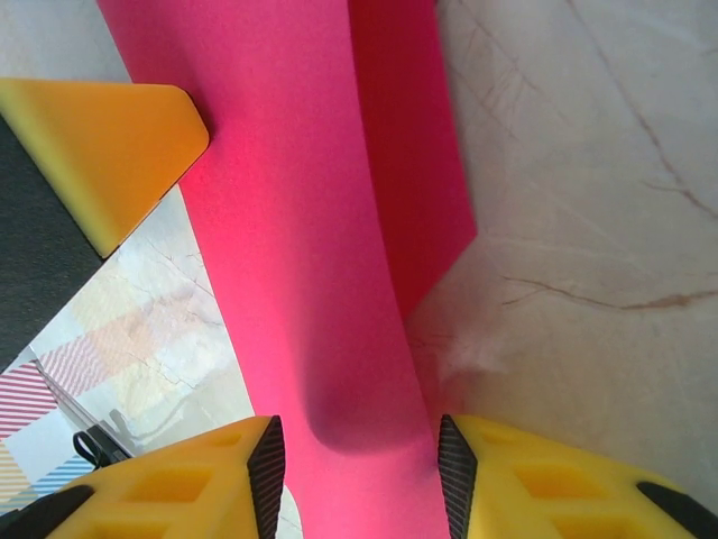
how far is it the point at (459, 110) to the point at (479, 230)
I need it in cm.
2.0
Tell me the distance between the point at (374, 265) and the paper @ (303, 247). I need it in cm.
1.9
